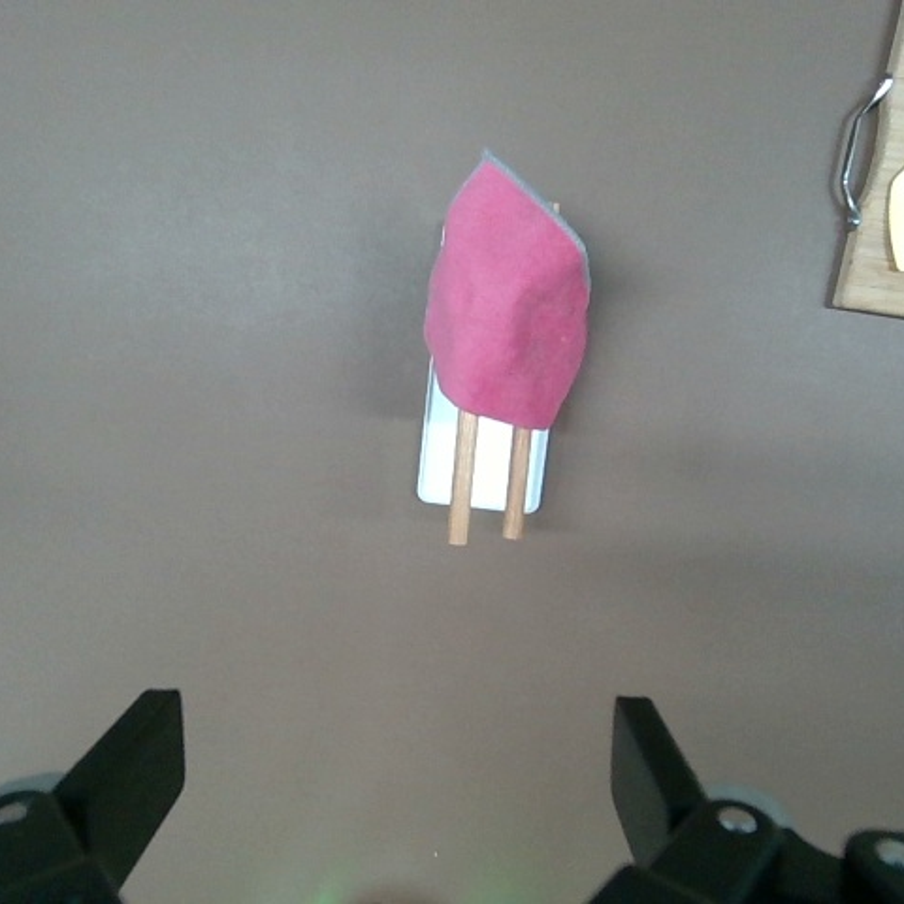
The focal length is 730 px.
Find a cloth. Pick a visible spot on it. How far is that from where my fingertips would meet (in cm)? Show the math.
Where the fingertips would meet: pixel (400, 736), depth ≈ 16.4 cm
Cloth: pixel (509, 287), depth ≈ 46.4 cm
Ahead = object depth - fingertip depth = 46.4 - 16.4 = 30.0 cm
Right of the fingertips ≈ 5.0 cm
Down from the fingertips ≈ -17.2 cm
Straight-line distance = √(ahead² + right² + down²) = √(30.0² + 5.0² + (-17.2)²) = 34.9 cm
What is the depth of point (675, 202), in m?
0.590
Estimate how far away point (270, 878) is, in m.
0.695
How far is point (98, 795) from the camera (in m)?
0.115
